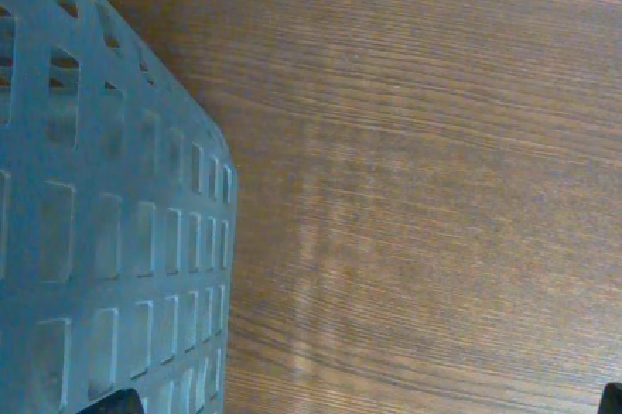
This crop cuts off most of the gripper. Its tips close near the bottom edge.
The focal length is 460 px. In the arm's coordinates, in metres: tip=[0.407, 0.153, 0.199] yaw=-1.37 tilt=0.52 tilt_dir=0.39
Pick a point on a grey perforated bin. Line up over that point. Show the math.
Grey perforated bin: pixel (79, 180)
Going straight down, the gripper lands at: (407, 317)
Error right in the image ~ -0.088 m
Error up in the image ~ 0.056 m
Image right, in the arm's axes = (cos(yaw), sin(yaw)) = (cos(-1.37), sin(-1.37)) = (0.199, -0.980)
Image up, in the arm's axes = (-sin(yaw), cos(yaw)) = (0.980, 0.199)
Move = error right * image right + error up * image up = -0.088 * (0.199, -0.980) + 0.056 * (0.980, 0.199) = (0.037, 0.097) m
Goal = tip + move = (0.407, 0.153) + (0.037, 0.097) = (0.444, 0.250) m
Distance to move = sqrt(0.037**2 + 0.097**2) = 0.104 m
Lined up to begin with (within 0.02 m)? 0.104 >= 0.02, so no
